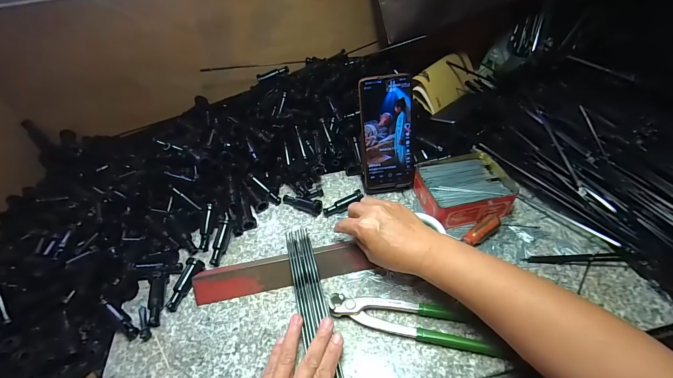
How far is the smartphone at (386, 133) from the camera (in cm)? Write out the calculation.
Opposite edges: (384, 75), (389, 191)
Real span parallel to the image plane: about 17.6 cm
Span in the image = sqrt((389 - 384)^2 + (191 - 75)^2) = 116 px
Focal length: about 310 px
Distance = focal length * real span / span in the image = 310 * 17.6 / 116 = 47.0 cm
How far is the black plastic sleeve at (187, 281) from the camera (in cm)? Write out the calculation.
Opposite edges: (198, 259), (171, 312)
Real span parallel to the image plane: about 7.8 cm
Span in the image = sqrt((198 - 171)^2 + (312 - 259)^2) = 59 px
Distance = focal length * real span / span in the image = 310 * 7.8 / 59 = 41.0 cm
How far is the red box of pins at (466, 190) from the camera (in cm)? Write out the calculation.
Opposite edges: (418, 201), (515, 182)
Real span parallel to the image plane: about 14.9 cm
Span in the image = sqrt((515 - 418)^2 + (201 - 182)^2) = 99 px
Distance = focal length * real span / span in the image = 310 * 14.9 / 99 = 46.7 cm
